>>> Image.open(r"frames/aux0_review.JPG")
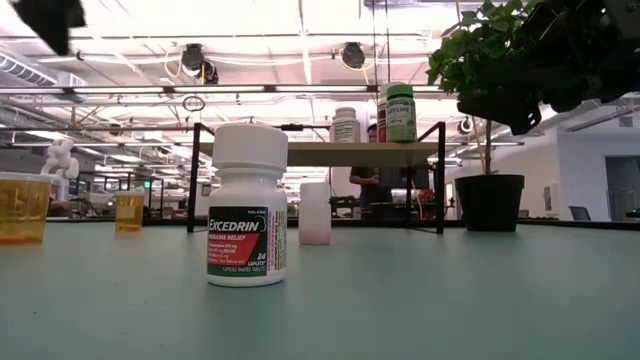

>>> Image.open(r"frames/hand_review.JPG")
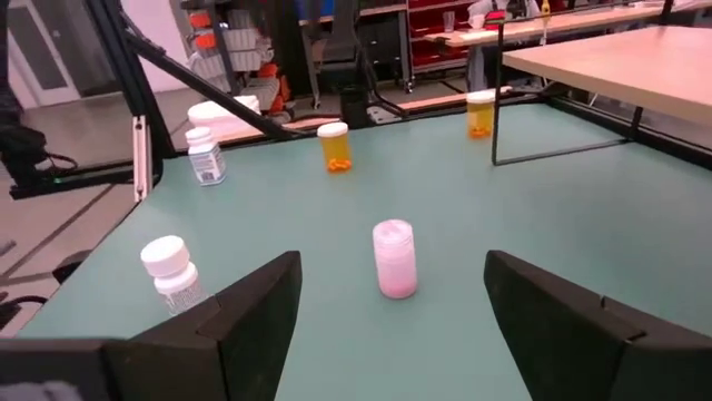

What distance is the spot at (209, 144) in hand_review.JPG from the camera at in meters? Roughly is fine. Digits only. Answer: 0.55
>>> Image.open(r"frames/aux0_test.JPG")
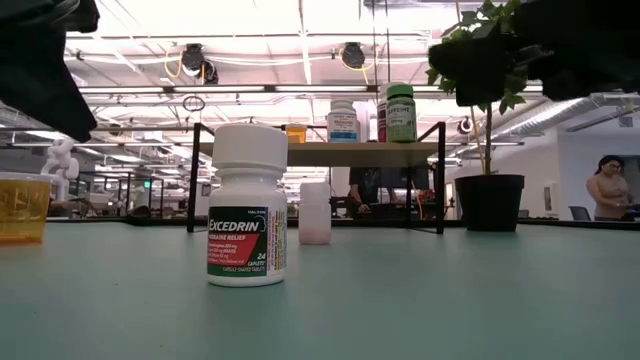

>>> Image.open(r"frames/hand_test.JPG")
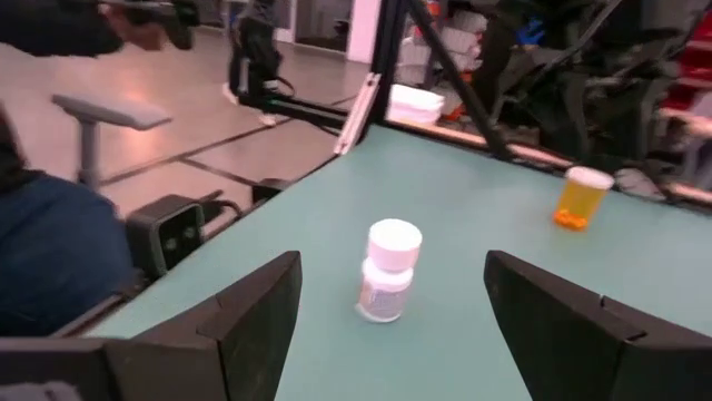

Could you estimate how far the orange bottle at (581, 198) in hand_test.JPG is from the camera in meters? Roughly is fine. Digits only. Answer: 0.41
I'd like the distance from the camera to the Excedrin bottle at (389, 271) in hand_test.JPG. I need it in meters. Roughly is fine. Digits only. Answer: 0.24
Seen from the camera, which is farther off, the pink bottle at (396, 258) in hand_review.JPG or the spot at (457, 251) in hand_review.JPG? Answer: spot at (457, 251) in hand_review.JPG
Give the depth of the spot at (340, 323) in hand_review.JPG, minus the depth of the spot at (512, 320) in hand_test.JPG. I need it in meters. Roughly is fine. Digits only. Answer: 0.20
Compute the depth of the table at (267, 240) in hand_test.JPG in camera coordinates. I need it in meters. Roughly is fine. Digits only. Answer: 0.32
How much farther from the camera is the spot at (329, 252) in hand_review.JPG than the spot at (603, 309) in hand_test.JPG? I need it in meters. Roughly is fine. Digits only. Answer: 0.31
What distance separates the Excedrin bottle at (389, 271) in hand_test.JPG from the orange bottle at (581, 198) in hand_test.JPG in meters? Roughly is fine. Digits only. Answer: 0.30
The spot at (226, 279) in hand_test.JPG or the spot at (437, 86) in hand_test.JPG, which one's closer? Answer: spot at (226, 279) in hand_test.JPG
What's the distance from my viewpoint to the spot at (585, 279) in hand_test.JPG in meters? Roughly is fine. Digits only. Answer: 0.34
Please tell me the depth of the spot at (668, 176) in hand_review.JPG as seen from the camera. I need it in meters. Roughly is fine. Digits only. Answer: 0.41
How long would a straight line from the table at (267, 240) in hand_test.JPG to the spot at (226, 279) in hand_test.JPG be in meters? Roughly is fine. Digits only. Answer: 0.06
